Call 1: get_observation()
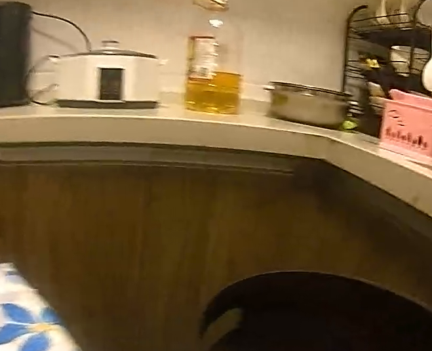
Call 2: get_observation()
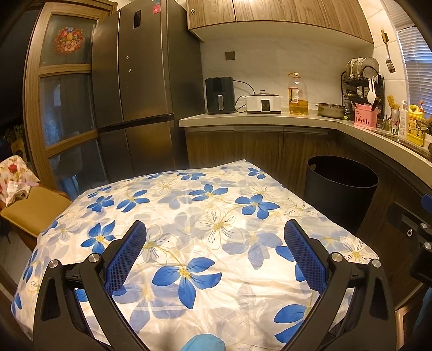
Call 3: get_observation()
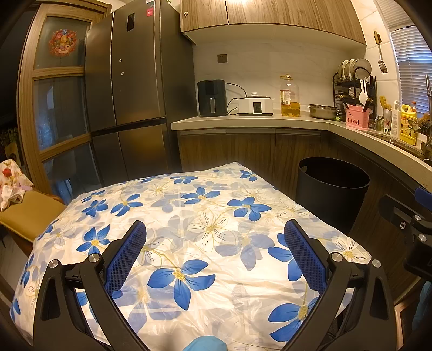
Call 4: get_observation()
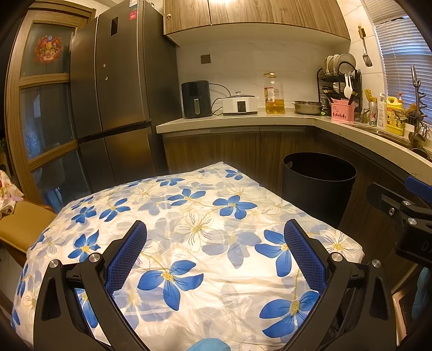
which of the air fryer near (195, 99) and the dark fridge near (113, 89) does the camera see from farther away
Looks like the air fryer.

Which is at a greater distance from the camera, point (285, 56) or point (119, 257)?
Point (285, 56) is further.

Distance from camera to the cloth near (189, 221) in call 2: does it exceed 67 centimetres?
no

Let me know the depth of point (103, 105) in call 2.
Around 96.1 centimetres.

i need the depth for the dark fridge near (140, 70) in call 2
I'd estimate 79.1 centimetres.

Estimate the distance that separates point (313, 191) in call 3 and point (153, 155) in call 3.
My estimate is 91.1 centimetres.

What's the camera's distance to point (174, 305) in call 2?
Around 17.0 centimetres.

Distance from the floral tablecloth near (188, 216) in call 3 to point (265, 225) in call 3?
About 16.8 centimetres, straight-line.

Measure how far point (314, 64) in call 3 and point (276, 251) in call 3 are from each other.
Somewhere around 163.4 centimetres.

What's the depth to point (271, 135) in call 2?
92.1 centimetres or so.

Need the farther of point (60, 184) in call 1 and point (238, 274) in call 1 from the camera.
Point (238, 274) in call 1 is more distant.

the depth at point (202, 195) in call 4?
About 44.7 centimetres from the camera.

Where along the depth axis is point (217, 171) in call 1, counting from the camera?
80.6 centimetres, roughly.

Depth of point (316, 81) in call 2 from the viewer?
Somewhere near 110.9 centimetres.

